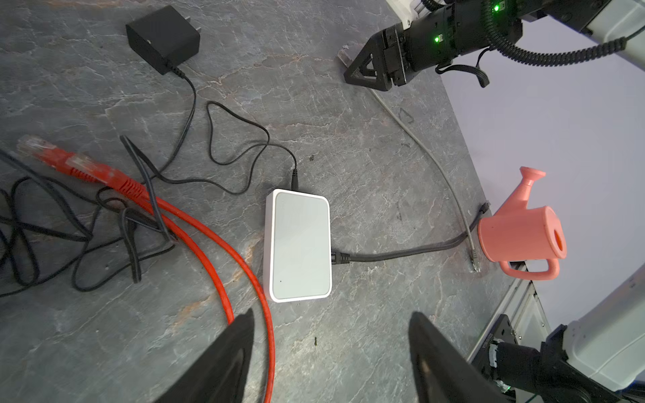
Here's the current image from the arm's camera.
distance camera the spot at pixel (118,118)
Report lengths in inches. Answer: ~7.7 inches
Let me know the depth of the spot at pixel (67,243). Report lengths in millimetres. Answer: ~161 millimetres
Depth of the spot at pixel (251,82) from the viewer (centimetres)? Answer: ~27.7 centimetres
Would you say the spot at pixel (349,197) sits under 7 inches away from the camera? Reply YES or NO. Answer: NO
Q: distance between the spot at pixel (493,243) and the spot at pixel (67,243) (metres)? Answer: ~0.632 metres
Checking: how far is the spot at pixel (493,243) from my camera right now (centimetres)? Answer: ~48.3 centimetres
